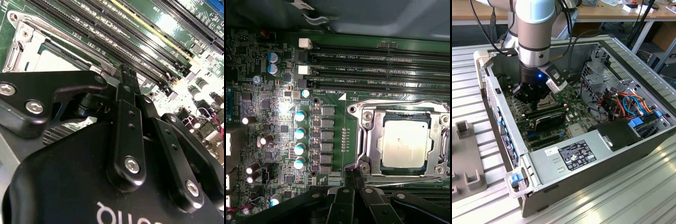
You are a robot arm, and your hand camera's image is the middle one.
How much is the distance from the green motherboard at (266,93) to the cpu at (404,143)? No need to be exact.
13 centimetres

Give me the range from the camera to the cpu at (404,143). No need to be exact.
16 centimetres

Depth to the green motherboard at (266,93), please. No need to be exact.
16 centimetres

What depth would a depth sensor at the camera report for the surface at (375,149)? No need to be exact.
16 centimetres

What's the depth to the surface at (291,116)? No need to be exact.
16 centimetres

